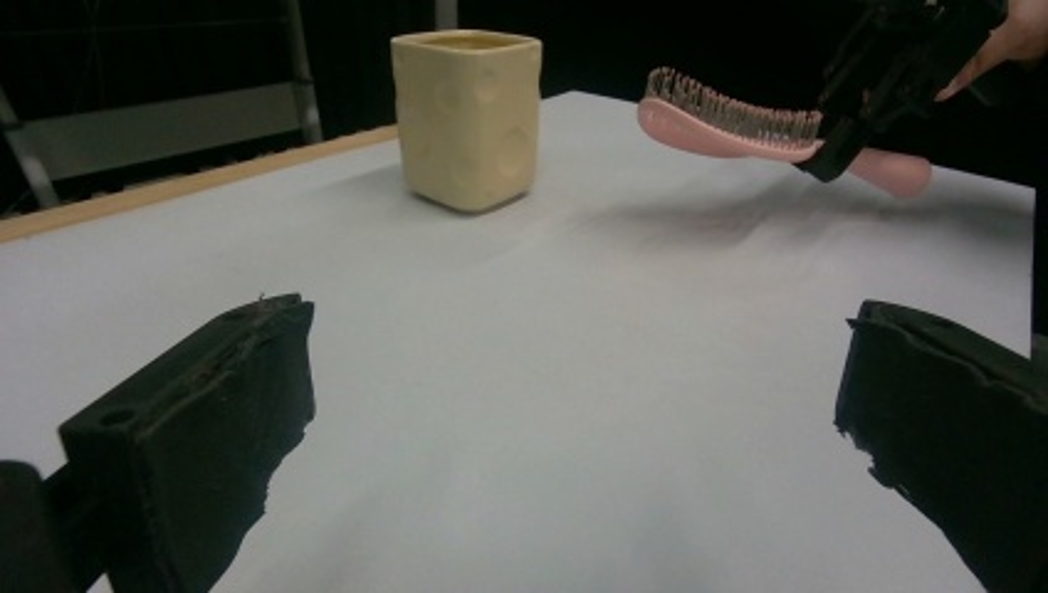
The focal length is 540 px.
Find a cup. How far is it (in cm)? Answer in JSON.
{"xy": [468, 70], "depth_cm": 32.6}
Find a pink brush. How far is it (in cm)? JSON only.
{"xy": [695, 119], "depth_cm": 32.9}
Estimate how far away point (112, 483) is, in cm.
5.5
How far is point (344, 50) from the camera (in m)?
2.084
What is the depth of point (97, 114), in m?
1.404
